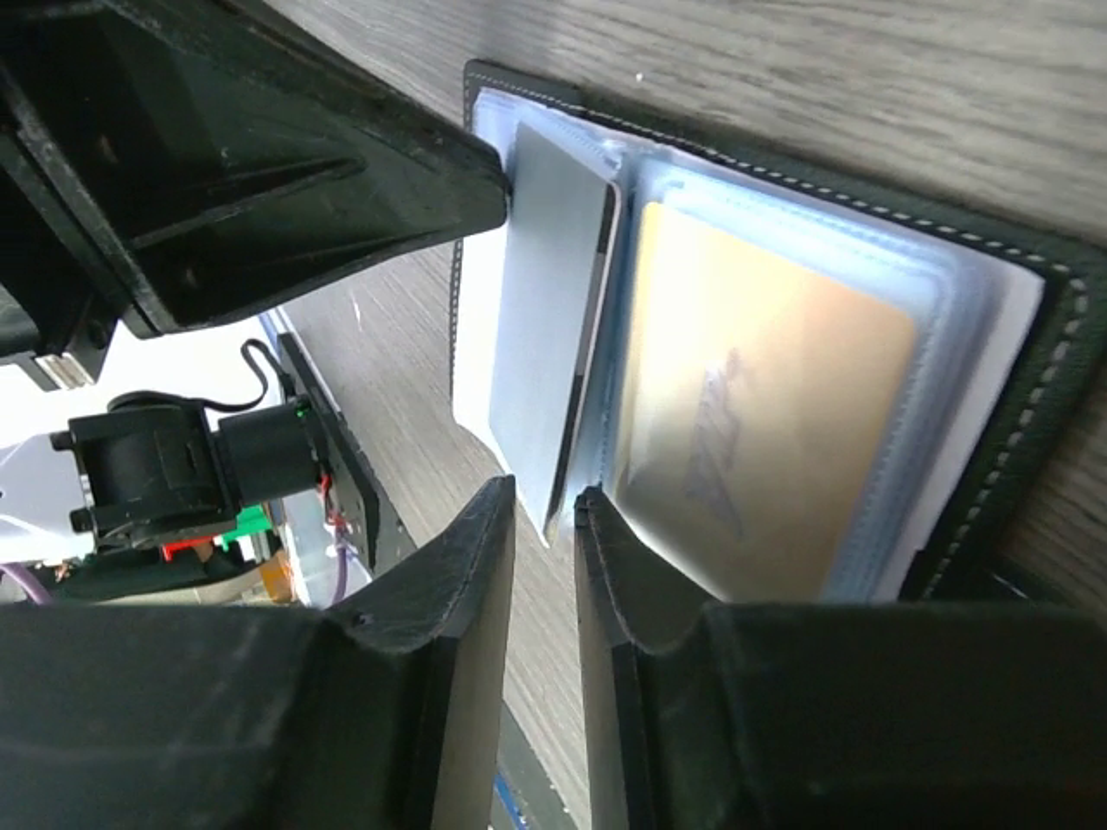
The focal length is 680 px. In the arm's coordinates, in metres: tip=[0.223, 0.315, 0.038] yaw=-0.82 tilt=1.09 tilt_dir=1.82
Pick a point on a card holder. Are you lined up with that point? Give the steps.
Card holder: at (1062, 350)
Where the gripper would land, going straight down: (595, 480)
Gap right in the picture ≈ 0.079 m
Gap up in the picture ≈ 0.054 m
Picture right, in the arm's axes = (cos(yaw), sin(yaw)) = (cos(-0.82), sin(-0.82)) = (0.682, -0.731)
Picture up, in the arm's axes = (-sin(yaw), cos(yaw)) = (0.731, 0.682)
Move = gap right · picture right + gap up · picture up = 0.079 · (0.682, -0.731) + 0.054 · (0.731, 0.682) = (0.093, -0.021) m
Goal = tip + move = (0.223, 0.315) + (0.093, -0.021) = (0.316, 0.294) m
Length of the move = √(0.093² + (-0.021)²) = 0.095 m
Lined up (within 0.02 m)? 0.095 ≥ 0.02, so no
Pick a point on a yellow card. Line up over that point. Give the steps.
Yellow card: at (767, 370)
Where the gripper would land, going straight down: (595, 480)
Gap right in the picture ≈ 0.045 m
Gap up in the picture ≈ 0.041 m
Picture right, in the arm's axes = (cos(yaw), sin(yaw)) = (cos(-0.82), sin(-0.82)) = (0.682, -0.731)
Picture up, in the arm's axes = (-sin(yaw), cos(yaw)) = (0.731, 0.682)
Move = gap right · picture right + gap up · picture up = 0.045 · (0.682, -0.731) + 0.041 · (0.731, 0.682) = (0.061, -0.005) m
Goal = tip + move = (0.223, 0.315) + (0.061, -0.005) = (0.284, 0.310) m
Length of the move = √(0.061² + (-0.005)²) = 0.061 m
Already lined up (within 0.02 m)? 0.061 ≥ 0.02, so no
